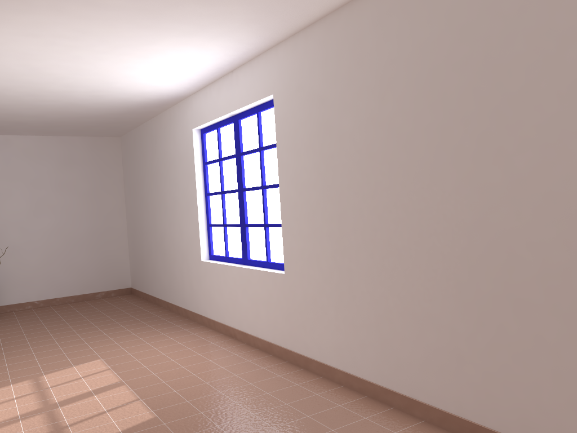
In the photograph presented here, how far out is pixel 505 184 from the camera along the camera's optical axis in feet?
7.55

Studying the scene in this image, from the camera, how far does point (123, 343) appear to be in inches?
194

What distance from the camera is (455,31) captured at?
2479 mm

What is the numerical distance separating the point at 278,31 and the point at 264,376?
2512 mm

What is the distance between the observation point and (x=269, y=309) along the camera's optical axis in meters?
4.24

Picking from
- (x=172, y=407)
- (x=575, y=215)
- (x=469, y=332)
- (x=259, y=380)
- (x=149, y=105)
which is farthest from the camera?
(x=149, y=105)

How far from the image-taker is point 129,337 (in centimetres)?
513

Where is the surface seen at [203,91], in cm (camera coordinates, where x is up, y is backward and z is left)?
(128, -509, 86)

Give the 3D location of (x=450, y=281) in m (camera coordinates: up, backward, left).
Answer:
(-0.34, -2.61, -0.84)

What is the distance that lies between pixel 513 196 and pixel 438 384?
1.12 meters

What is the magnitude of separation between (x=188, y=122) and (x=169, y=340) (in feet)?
7.63

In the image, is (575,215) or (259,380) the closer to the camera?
(575,215)

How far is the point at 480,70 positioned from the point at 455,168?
484mm

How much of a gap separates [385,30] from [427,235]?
1205 millimetres

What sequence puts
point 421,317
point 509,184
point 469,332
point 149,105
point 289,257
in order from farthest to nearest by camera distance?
point 149,105
point 289,257
point 421,317
point 469,332
point 509,184

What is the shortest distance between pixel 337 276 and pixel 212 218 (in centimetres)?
244

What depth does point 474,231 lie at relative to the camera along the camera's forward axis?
2.46 meters

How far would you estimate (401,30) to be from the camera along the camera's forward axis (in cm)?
278

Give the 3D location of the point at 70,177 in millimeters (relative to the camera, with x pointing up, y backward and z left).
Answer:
(582, -7529, 3282)

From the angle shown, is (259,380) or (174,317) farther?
(174,317)

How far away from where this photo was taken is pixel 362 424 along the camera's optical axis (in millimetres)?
2816

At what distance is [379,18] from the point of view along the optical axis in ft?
9.56

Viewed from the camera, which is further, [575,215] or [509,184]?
[509,184]
